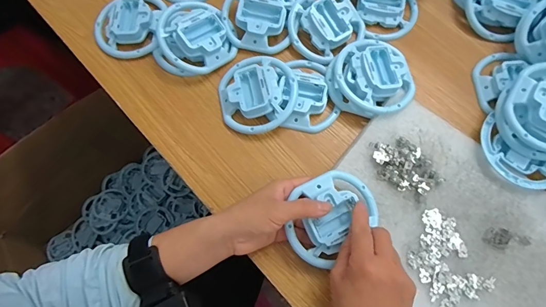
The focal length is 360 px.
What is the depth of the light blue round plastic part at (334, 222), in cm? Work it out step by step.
Edges: (292, 249), (364, 184)
Actual size ≈ 10.5 cm
Size in the image = √((364 − 292)² + (249 − 184)²) = 97 px
Depth = focal length × actual size ÷ size in the image = 360 × 10.5 ÷ 97 = 39.0 cm
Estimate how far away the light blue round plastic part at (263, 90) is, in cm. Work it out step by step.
Edges: (218, 94), (298, 94)
Actual size ≈ 10.0 cm
Size in the image = 298 − 218 = 80 px
Depth = focal length × actual size ÷ size in the image = 360 × 10.0 ÷ 80 = 45.0 cm
